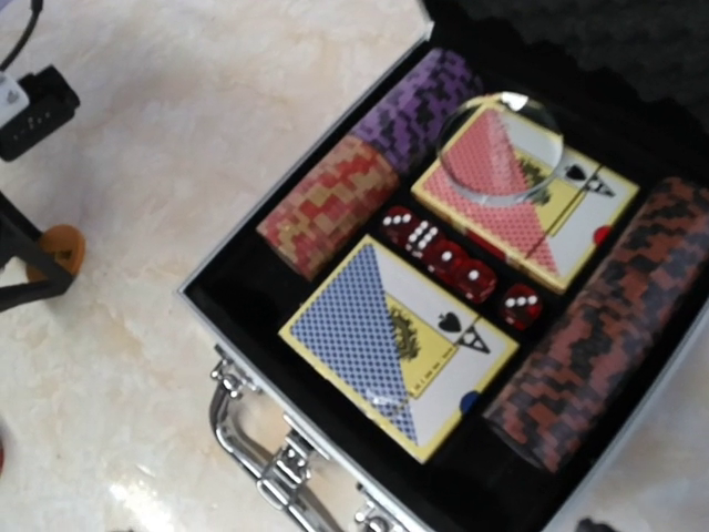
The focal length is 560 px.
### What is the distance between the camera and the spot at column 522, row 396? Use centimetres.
21.0cm

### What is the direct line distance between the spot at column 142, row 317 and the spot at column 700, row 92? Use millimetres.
308mm

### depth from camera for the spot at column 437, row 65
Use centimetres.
28.3cm

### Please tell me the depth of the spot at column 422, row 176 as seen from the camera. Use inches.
11.0in

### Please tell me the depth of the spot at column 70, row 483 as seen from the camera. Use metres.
0.285m

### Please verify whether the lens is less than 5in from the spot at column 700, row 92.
No

